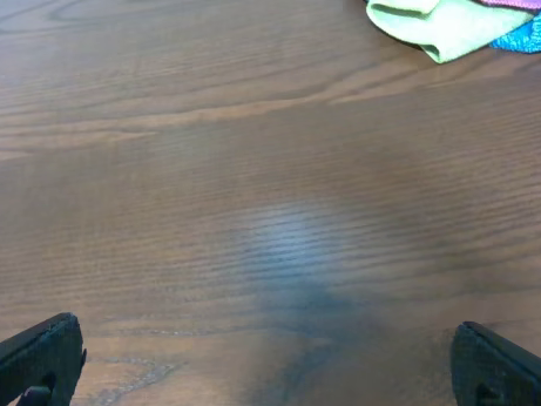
axial distance tip to the lime-green cloth seen at (464,24): 10.3 in.
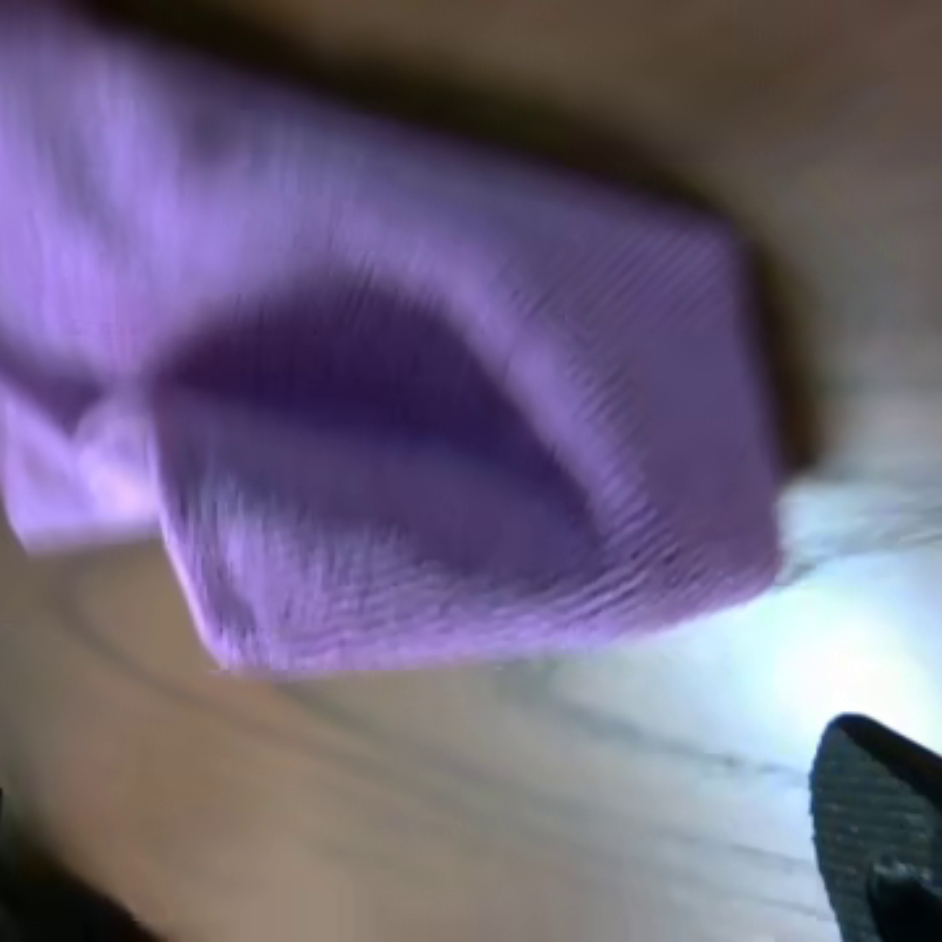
axial distance tip to the cloth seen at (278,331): 2.9 in.
